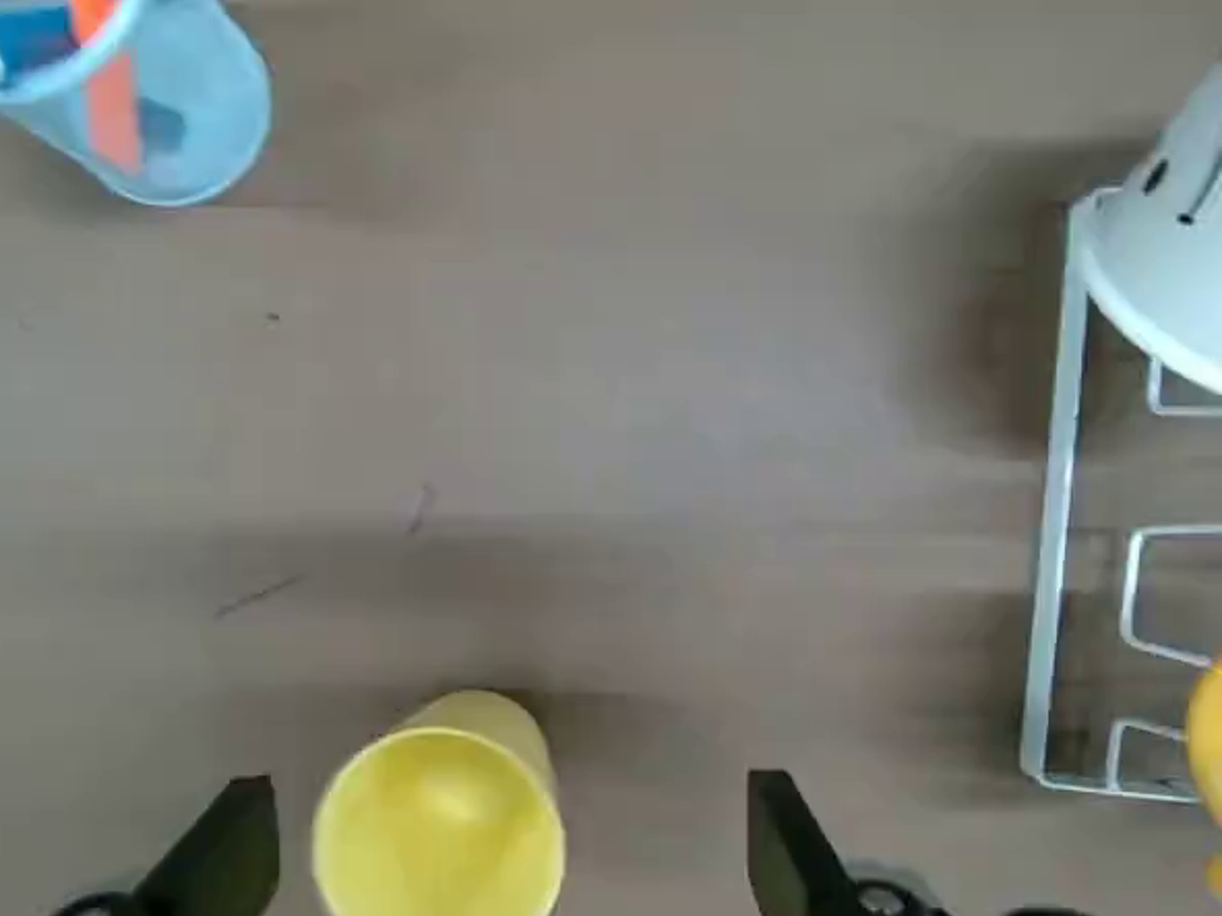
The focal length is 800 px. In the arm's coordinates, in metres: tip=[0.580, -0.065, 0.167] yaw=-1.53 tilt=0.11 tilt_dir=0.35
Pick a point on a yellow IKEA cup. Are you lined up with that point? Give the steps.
Yellow IKEA cup: pixel (439, 834)
Spot straight below the gripper: (556, 629)
Offset right in the picture ~ -0.044 m
Offset up in the picture ~ -0.072 m
Picture right, in the arm's axes = (cos(yaw), sin(yaw)) = (cos(-1.53), sin(-1.53)) = (0.041, -0.999)
Picture up, in the arm's axes = (-sin(yaw), cos(yaw)) = (0.999, 0.041)
Move = offset right * picture right + offset up * picture up = -0.044 * (0.041, -0.999) + (-0.072) * (0.999, 0.041) = (-0.074, 0.041) m
Target = tip + move = (0.580, -0.065) + (-0.074, 0.041) = (0.506, -0.024) m
Length of the move = sqrt((-0.074)**2 + 0.041**2) = 0.085 m
Lined up (within 0.02 m)? 0.085 >= 0.02, so no
